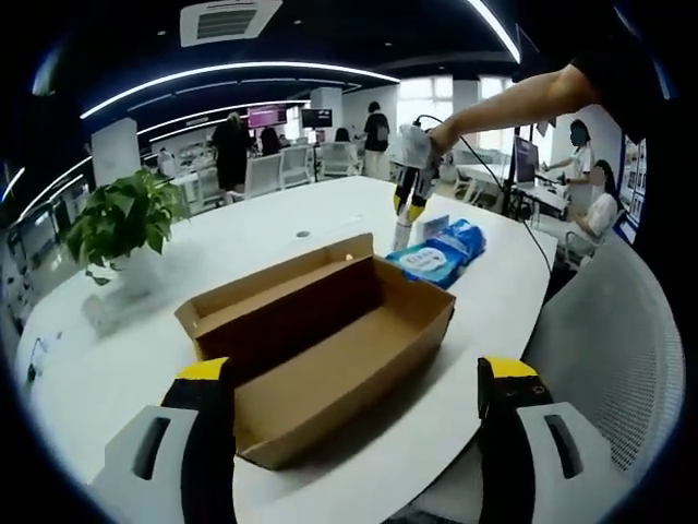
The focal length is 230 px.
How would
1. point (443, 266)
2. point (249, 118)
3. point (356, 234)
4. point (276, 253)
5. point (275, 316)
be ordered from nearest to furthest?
point (275, 316) → point (443, 266) → point (276, 253) → point (356, 234) → point (249, 118)

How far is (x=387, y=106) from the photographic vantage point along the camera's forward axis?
17.327 feet

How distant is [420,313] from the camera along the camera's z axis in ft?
1.07

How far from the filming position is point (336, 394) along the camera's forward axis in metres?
0.25

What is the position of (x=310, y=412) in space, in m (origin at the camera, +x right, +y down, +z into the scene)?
(-0.055, 0.179, 0.224)

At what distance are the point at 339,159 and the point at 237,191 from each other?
1.58m

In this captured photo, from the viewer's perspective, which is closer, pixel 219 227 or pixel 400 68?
pixel 219 227

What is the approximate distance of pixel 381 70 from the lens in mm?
4146

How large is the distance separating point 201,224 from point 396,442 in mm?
963

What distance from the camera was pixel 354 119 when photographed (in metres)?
6.14

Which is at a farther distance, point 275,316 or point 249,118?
point 249,118

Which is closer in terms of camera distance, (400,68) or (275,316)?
(275,316)

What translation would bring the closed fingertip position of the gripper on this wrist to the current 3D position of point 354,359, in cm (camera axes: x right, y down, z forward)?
(0.0, 8.6, 16.9)

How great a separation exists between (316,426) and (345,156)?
3.47 meters

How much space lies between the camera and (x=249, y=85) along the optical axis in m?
3.98

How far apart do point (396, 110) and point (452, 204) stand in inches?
225.13

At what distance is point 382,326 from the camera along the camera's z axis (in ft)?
1.13

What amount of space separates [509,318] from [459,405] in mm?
204

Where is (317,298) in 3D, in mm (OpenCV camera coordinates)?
(-54, 54, 314)

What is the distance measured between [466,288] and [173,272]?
28.19 inches

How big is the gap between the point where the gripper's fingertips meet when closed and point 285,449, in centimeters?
13.3

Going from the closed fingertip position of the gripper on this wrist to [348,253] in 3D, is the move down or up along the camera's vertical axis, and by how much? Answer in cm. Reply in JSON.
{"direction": "up", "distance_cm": 6.1}

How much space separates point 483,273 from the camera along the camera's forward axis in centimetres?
46.5

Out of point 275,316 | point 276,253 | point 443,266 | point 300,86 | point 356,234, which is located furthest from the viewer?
point 300,86

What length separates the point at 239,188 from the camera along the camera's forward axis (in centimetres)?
242.4

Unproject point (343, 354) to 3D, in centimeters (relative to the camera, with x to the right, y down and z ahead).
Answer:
(-2.0, 13.2, 30.2)

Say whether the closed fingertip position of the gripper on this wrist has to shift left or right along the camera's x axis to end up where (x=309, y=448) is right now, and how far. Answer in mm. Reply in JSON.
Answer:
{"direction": "left", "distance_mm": 47}
